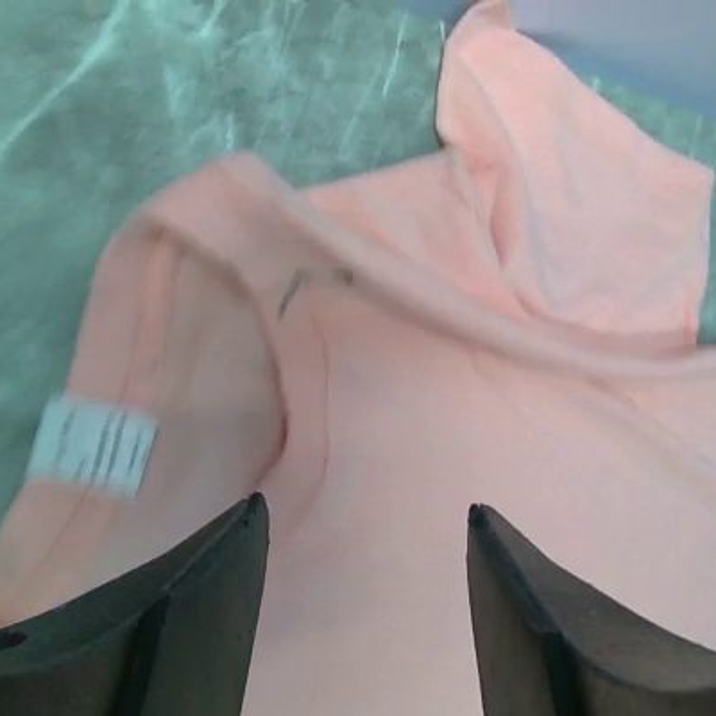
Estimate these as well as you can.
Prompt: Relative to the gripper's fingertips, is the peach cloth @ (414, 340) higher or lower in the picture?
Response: higher

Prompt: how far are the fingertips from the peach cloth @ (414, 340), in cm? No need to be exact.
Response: 15

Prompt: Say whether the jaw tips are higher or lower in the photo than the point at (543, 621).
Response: higher

